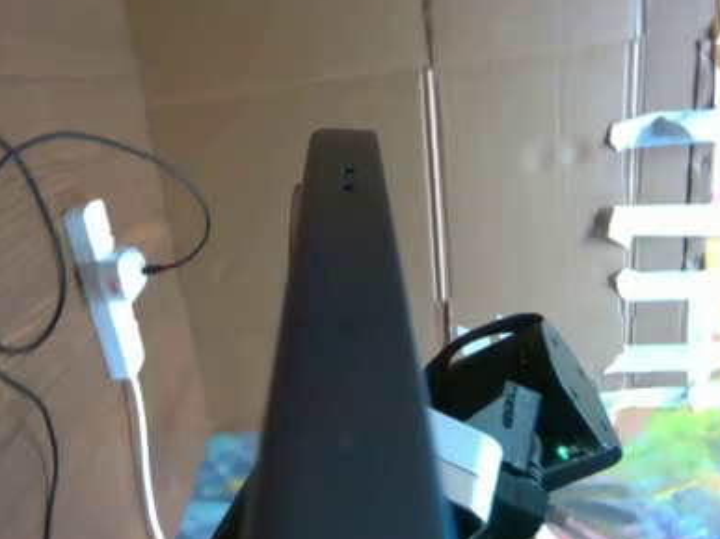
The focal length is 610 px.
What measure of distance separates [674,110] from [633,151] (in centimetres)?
7.9

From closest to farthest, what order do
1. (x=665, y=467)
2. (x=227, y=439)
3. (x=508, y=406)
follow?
(x=508, y=406), (x=227, y=439), (x=665, y=467)

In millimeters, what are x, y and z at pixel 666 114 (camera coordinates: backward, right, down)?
(-961, 458, -234)

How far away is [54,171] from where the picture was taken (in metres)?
0.585

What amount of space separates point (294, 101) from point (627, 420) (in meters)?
0.814

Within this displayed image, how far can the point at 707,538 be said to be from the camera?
123.3 cm

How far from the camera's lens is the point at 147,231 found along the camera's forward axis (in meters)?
0.851

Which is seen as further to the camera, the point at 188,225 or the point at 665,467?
the point at 665,467

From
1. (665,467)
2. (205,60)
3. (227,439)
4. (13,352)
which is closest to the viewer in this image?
(13,352)

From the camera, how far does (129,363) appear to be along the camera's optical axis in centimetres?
66.9

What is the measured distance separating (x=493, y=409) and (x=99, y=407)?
20.30 inches

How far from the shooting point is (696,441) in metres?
1.159

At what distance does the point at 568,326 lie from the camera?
106.3 cm

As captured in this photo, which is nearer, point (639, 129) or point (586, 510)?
point (639, 129)

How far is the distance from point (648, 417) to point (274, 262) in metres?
0.727

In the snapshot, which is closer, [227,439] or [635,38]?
[635,38]

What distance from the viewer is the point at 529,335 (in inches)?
10.00

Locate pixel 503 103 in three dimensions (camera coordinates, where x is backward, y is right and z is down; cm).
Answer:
(-93.9, 21.2, -25.1)

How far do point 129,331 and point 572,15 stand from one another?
2.482 feet

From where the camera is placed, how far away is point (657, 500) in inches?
47.18

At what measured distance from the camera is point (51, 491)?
506 millimetres

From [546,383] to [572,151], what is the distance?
2.636 feet

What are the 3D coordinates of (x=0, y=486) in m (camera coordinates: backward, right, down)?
(-0.434, -0.276, 0.167)
